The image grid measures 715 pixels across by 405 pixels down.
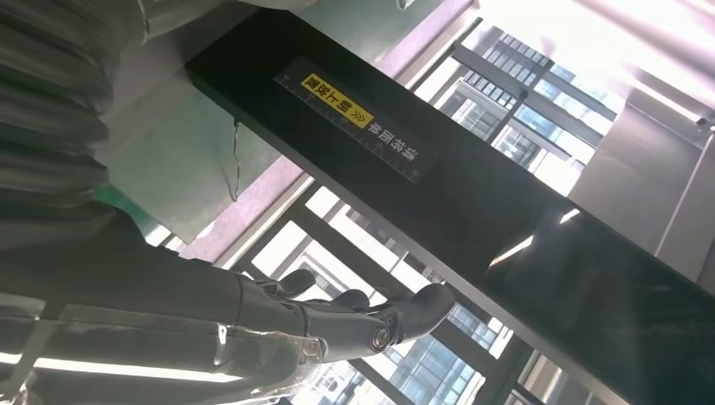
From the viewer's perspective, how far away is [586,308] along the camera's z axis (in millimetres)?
280

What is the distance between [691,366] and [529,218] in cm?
15.4

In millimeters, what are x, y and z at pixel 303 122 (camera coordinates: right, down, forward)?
(-48, -77, 330)

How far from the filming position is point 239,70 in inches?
13.87

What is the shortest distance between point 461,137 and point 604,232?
0.470 ft

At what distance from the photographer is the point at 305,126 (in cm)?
32.9

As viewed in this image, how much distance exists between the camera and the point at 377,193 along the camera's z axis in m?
0.306

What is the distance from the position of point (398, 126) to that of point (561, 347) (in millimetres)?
222

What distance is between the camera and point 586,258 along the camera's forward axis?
294 millimetres

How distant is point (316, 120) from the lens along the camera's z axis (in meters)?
0.332

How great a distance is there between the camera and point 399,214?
0.987 ft

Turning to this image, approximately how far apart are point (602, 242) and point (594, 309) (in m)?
0.057

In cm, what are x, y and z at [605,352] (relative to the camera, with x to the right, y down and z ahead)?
(18.7, 10.9, 27.0)

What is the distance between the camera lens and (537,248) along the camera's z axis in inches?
11.61

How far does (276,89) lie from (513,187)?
0.234 meters

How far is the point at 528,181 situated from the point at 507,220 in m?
0.043

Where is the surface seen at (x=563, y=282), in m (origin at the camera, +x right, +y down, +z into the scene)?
(0.165, 0.060, 0.286)

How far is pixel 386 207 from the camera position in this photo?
0.303m
